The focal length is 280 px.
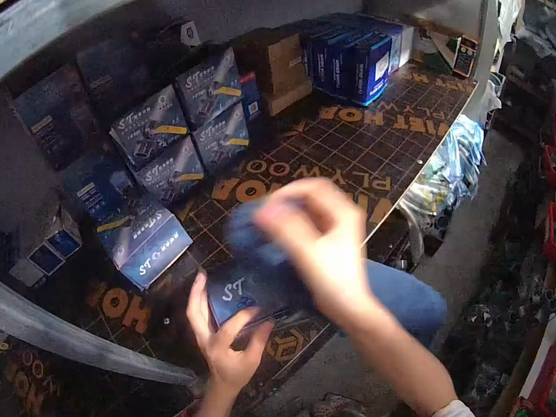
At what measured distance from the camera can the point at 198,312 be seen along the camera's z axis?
25.3 cm

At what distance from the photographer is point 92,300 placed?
0.414m

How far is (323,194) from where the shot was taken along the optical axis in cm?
21.5

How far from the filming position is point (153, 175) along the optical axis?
0.456 metres

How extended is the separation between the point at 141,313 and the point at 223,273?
0.253 m

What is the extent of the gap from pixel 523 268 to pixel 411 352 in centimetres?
156.0

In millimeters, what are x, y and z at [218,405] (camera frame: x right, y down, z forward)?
(-67, 234, 264)

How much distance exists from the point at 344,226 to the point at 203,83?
35.7cm

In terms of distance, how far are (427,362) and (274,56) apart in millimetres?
704

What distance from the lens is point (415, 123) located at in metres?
0.605

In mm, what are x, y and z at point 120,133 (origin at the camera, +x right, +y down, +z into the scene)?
(-246, -119, 375)

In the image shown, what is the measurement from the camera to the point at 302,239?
201 mm

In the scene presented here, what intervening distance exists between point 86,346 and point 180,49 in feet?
1.594

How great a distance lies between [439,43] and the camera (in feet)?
2.374

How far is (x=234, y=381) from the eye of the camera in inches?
10.39

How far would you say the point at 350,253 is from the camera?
8.19 inches

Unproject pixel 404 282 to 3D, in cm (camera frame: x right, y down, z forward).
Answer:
(13.3, 7.7, 26.1)
